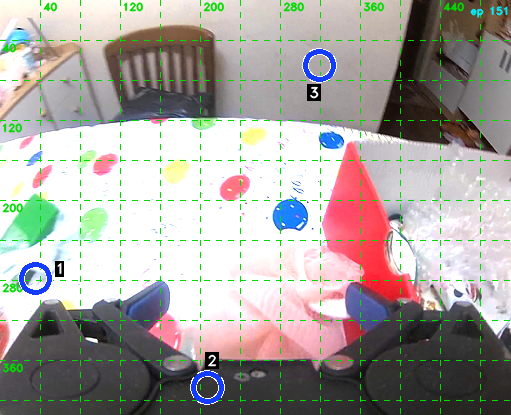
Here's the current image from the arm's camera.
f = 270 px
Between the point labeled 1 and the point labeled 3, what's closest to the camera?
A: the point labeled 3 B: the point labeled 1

B

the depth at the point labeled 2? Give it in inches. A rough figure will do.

2 inches.

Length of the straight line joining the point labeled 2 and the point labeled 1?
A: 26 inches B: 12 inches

B

